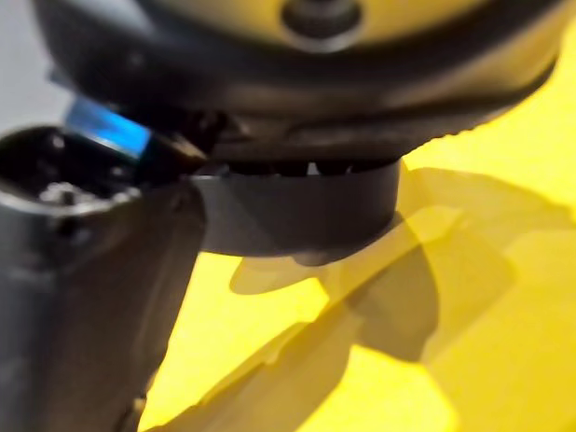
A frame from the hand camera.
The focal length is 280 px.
Question: How much distance separates the camera from the spot at column 459, row 47? Give it in cm. Reply in plain English.
Answer: About 4.7 cm.

Question: Point to a dark housing.
Answer: column 298, row 214

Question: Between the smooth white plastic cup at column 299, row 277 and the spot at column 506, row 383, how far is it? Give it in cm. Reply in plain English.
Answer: This image doesn't seem to have a smooth white plastic cup in it.

